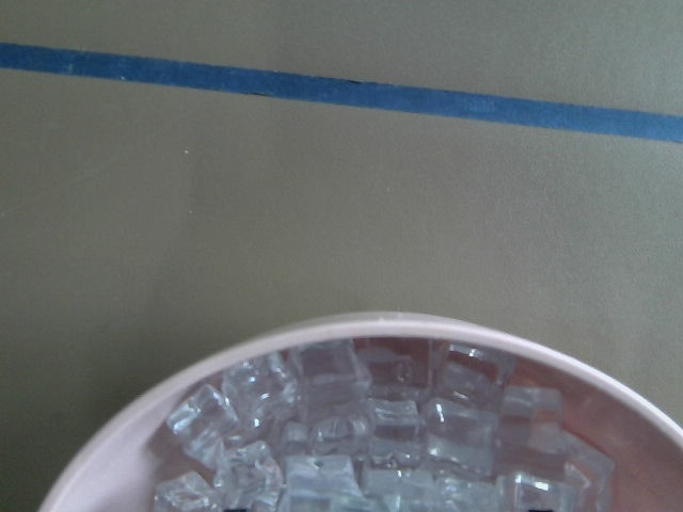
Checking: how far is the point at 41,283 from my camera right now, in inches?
9 in.
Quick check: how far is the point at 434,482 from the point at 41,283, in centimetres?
18 cm.
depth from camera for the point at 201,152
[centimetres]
21 cm.
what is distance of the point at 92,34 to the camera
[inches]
8 in.
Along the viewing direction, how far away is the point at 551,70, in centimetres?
19 cm.
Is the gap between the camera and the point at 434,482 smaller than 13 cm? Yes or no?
No.
